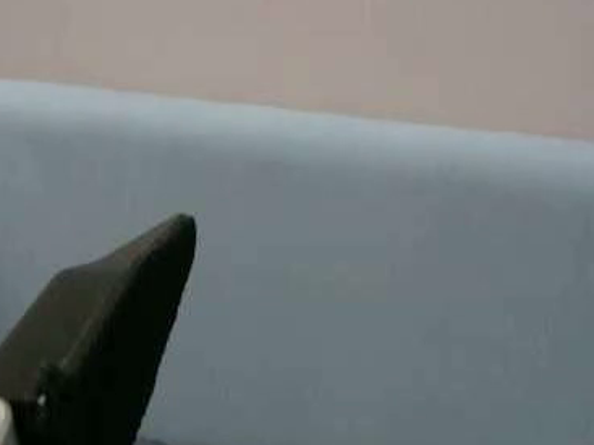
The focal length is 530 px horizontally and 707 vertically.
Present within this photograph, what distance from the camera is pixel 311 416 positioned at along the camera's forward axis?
2.351ft

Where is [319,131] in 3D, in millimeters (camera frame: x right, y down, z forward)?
(31, -87, 676)

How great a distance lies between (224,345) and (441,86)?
1.316ft

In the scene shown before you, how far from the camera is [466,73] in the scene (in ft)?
2.109

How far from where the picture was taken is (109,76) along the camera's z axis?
86.3cm

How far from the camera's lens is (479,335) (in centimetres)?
61.2

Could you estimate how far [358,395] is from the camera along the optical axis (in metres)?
0.687

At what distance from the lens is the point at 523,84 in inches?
24.33

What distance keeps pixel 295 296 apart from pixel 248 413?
15.6 centimetres

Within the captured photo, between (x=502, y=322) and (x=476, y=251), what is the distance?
2.78 inches

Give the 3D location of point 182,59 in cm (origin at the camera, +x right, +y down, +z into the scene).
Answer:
(-16.7, -18.1, 80.5)

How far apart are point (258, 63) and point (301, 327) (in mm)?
284

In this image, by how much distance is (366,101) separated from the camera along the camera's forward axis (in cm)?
69.8

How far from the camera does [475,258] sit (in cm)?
61.7

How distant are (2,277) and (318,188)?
57.5cm

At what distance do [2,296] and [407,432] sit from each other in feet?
2.272

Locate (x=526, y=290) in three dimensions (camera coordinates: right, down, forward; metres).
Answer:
(0.270, 0.060, 0.589)

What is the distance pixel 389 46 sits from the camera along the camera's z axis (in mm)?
677
